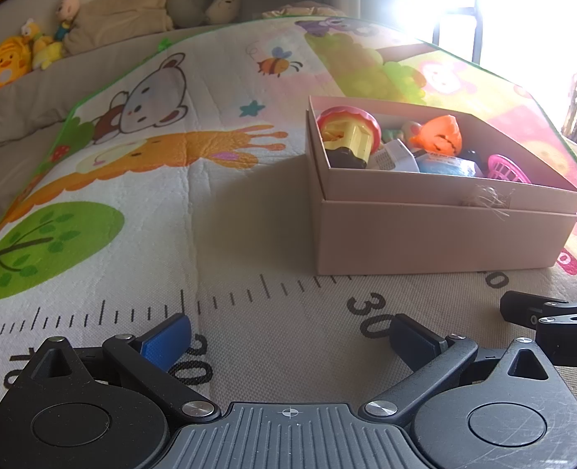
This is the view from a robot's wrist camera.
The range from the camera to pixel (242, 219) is 23.5 centimeters.
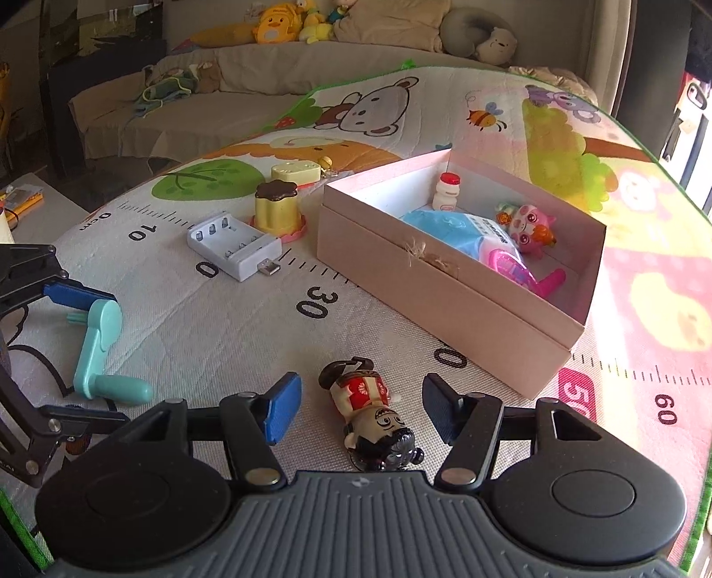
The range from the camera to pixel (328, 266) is 26.8 centimeters.
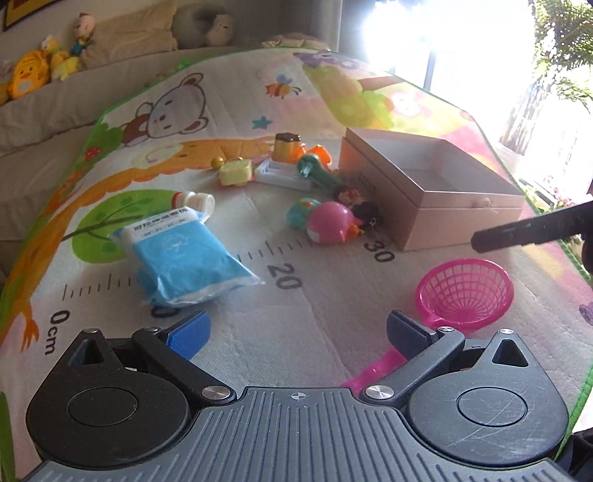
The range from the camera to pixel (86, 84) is 80.6 centimeters.
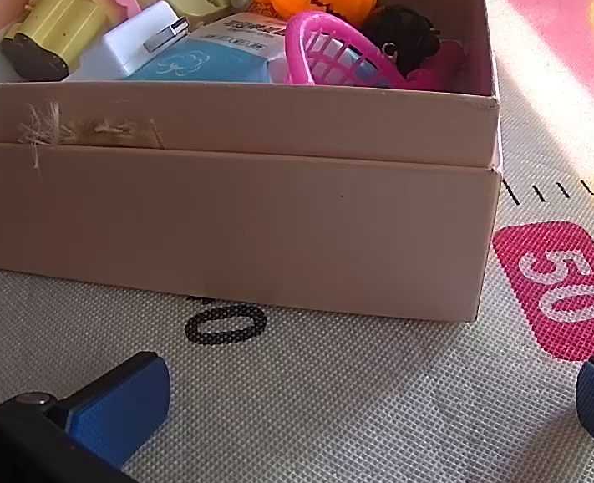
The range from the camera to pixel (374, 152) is 13.4 centimeters.
